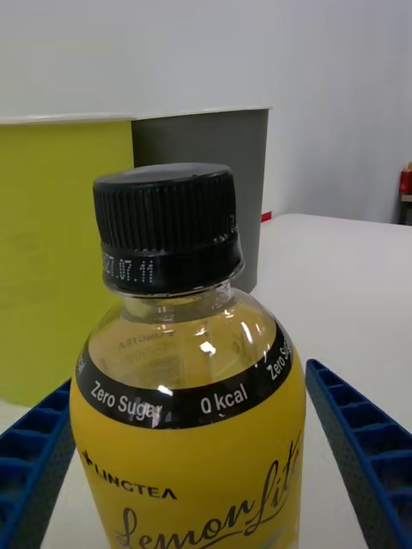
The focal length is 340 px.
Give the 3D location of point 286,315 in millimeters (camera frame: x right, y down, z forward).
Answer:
(98, 47, 405)

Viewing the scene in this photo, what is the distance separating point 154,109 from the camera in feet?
1.579

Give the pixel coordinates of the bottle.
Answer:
(189, 430)

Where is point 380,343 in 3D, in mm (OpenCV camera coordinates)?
(181, 70, 345)

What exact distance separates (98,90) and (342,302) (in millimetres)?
407

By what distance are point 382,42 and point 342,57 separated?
0.812 feet

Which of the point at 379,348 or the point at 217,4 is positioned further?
the point at 217,4

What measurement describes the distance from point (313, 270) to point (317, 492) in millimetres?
350

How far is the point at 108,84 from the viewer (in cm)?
42.7

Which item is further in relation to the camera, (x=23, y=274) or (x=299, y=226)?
(x=299, y=226)

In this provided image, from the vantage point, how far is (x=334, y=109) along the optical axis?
848 mm

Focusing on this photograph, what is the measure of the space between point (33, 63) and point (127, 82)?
0.120m

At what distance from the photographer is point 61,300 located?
262 mm

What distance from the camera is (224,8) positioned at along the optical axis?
20.90 inches

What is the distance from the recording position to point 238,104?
60.3 centimetres

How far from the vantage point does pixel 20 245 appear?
9.23 inches

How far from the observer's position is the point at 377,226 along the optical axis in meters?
0.687

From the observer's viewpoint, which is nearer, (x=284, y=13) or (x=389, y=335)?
(x=389, y=335)
